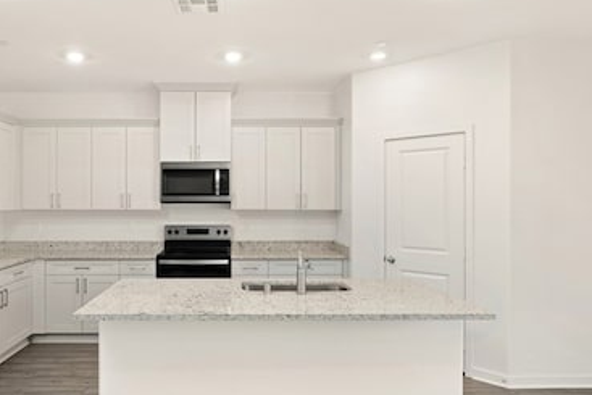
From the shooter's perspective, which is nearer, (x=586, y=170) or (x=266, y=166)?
(x=586, y=170)

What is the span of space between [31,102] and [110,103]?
853mm

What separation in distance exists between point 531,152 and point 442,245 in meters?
0.96

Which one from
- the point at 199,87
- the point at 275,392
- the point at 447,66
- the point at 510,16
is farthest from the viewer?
the point at 199,87

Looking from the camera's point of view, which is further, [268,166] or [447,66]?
[268,166]

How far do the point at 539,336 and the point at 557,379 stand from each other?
342mm

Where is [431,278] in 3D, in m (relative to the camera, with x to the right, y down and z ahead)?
(1.09, 0.66, 4.50)

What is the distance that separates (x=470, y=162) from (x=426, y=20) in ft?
4.01

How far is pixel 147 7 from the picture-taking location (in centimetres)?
315

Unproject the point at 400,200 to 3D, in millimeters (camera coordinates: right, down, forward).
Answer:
(876, 30, 4683)

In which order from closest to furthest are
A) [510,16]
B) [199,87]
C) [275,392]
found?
[275,392], [510,16], [199,87]

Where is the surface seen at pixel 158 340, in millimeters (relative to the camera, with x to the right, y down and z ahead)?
(-703, 733, 2621)

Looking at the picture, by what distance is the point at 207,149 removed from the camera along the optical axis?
208 inches

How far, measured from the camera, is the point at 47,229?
17.8 feet

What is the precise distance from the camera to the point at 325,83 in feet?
17.5

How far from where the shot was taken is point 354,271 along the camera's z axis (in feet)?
16.3

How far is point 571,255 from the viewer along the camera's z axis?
419 cm

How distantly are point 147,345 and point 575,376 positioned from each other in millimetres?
3256

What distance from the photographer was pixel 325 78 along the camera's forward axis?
5.14 meters

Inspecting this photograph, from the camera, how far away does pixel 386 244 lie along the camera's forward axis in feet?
15.7

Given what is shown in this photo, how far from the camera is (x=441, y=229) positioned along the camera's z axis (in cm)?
447

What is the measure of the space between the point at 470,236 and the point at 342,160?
5.20 ft

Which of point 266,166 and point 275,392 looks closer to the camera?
point 275,392
